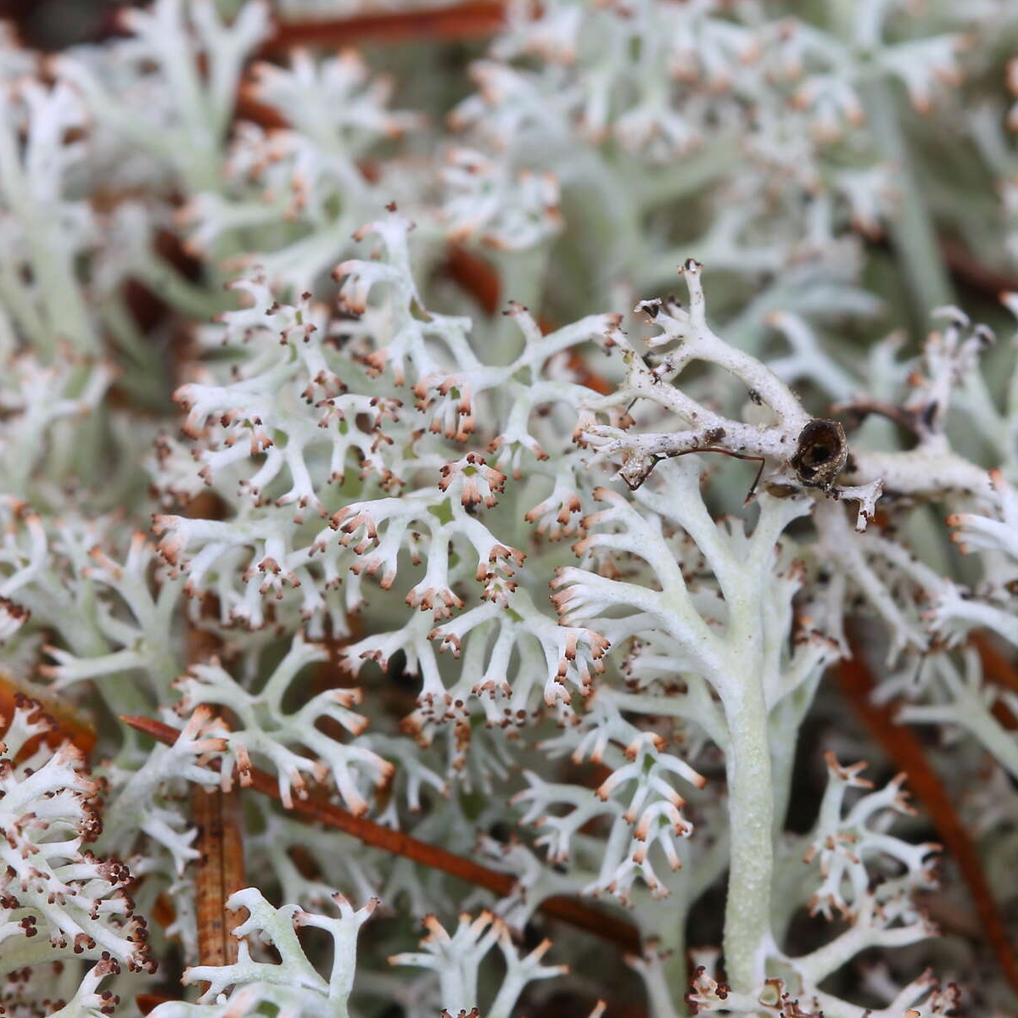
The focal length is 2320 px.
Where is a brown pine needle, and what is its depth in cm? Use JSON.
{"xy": [416, 848], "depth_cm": 6.5}
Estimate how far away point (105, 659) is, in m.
0.065
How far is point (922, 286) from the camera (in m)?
0.081
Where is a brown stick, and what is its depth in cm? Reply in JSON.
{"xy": [496, 6], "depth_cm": 8.3}
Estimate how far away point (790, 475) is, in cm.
6.2
